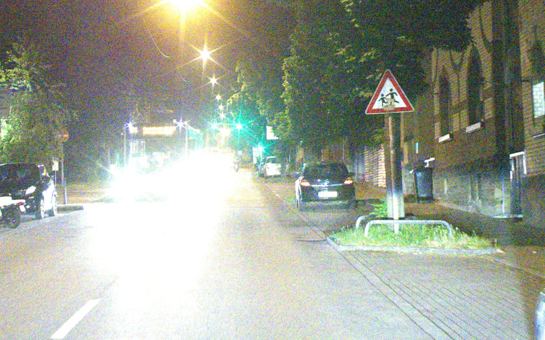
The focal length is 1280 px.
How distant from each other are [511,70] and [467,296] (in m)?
15.6

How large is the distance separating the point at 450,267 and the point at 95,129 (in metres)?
50.8

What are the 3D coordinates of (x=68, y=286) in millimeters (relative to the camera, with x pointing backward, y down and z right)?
(-15991, 1454, -2558)

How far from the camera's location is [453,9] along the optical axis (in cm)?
1903

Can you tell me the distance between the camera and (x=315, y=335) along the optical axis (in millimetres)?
11490

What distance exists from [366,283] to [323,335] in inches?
181

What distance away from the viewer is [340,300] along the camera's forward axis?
14.1m

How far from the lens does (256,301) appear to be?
13.9 meters

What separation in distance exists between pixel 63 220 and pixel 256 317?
68.4 ft

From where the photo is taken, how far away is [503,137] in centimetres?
2929

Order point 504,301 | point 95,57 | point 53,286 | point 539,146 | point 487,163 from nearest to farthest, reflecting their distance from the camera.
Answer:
point 504,301 < point 53,286 < point 539,146 < point 487,163 < point 95,57

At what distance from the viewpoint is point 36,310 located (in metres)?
13.5

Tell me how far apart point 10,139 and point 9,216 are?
23.1m

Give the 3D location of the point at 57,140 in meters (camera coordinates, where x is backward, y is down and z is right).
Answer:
(-49.69, -1.16, -8.37)

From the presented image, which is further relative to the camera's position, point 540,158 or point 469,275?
point 540,158

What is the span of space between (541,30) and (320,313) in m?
13.9

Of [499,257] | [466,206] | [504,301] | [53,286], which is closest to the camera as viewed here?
[504,301]

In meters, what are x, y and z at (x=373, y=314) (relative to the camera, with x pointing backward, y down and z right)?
(-12.70, 1.43, 1.01)

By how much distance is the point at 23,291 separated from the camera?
1545cm

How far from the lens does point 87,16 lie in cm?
6883

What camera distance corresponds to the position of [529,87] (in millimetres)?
28859

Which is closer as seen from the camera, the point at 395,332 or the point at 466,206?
the point at 395,332

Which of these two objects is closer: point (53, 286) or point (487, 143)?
point (53, 286)
